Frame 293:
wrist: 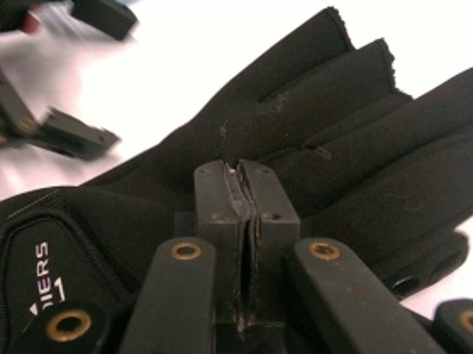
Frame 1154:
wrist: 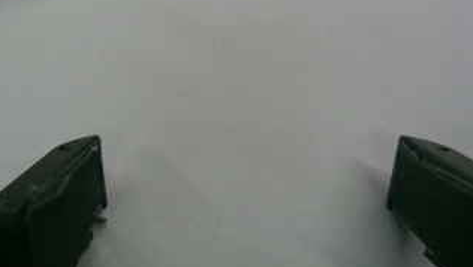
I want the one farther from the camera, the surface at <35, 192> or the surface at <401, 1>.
the surface at <401, 1>
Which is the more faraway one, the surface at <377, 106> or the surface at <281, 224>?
the surface at <377, 106>
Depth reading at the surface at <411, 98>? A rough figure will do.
12 cm
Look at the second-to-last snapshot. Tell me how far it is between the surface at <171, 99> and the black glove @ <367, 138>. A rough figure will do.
12 cm
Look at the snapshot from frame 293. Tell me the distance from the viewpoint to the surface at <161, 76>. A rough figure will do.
23 cm
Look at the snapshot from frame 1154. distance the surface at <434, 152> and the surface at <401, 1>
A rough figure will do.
10 cm
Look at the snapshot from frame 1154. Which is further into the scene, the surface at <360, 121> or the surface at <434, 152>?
the surface at <360, 121>
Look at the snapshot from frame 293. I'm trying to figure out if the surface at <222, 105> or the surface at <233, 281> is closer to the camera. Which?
the surface at <233, 281>
